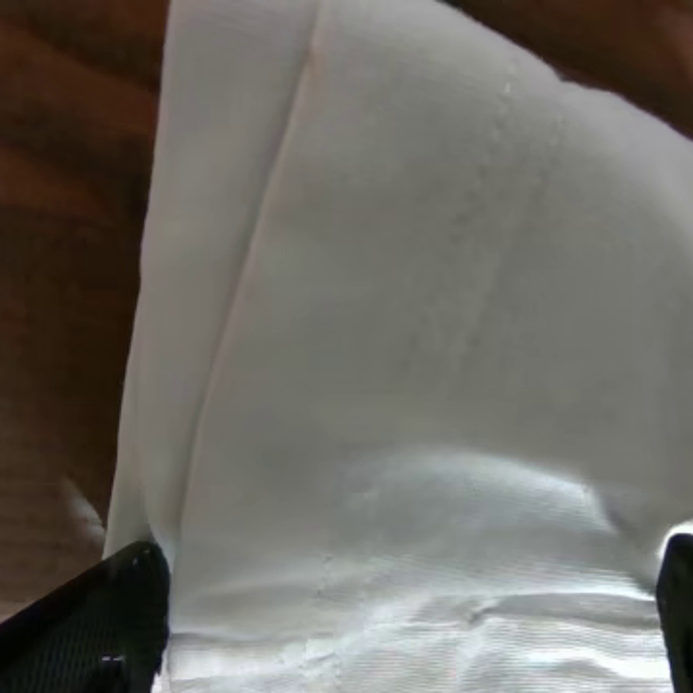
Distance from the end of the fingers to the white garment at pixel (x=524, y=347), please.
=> 0.039 meters
